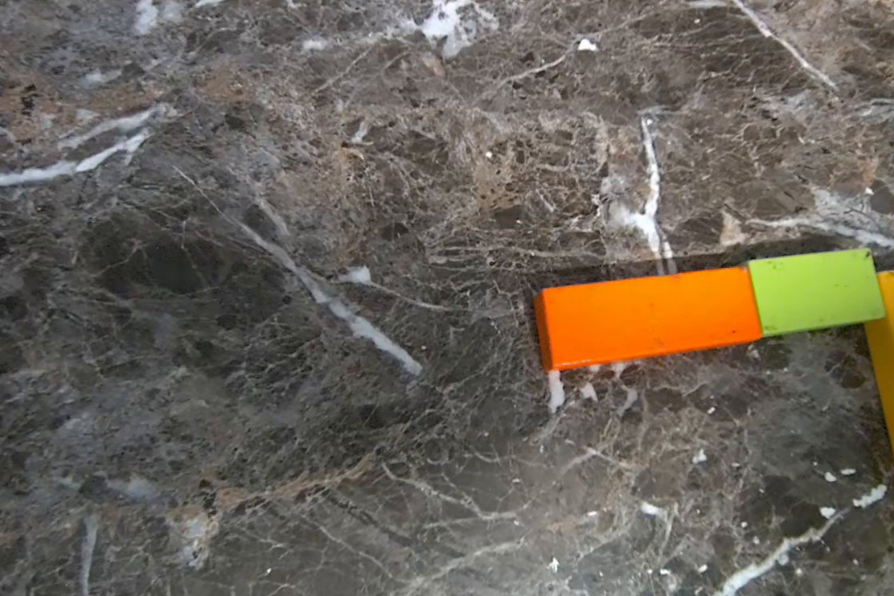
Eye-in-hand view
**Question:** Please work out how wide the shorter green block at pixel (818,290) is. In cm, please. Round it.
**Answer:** 3 centimeters.

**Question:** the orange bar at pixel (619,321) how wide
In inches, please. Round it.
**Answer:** 1 inch.

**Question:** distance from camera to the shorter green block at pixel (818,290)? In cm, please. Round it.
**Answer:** 23 centimeters.

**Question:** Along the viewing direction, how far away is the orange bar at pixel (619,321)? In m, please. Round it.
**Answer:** 0.21 meters.

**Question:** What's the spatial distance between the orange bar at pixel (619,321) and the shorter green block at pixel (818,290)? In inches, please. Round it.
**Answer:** 4 inches.

